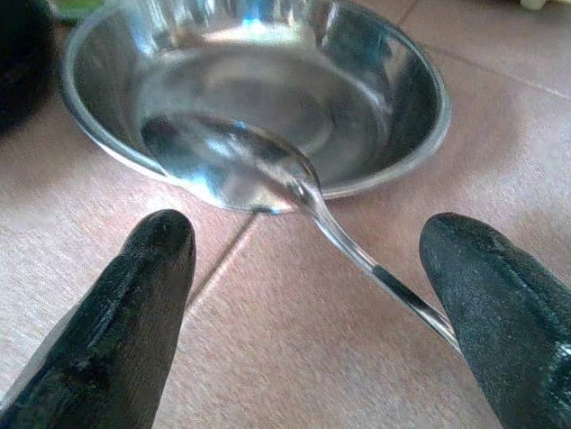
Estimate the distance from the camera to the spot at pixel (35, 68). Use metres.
0.157
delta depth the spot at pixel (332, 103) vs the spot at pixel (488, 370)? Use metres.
0.128
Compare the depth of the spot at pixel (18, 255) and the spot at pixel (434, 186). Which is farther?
spot at pixel (434, 186)
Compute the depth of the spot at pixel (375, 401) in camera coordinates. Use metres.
0.117
